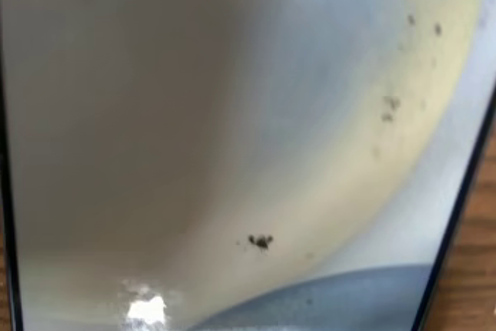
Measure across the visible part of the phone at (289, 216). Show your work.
Physical span ≈ 7.7 cm
Opposite edges: (3, 216), (458, 216)
Span in the image = 458 - 3 = 455 px
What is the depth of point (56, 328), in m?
0.085
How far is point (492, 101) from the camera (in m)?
0.072
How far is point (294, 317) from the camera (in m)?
0.087
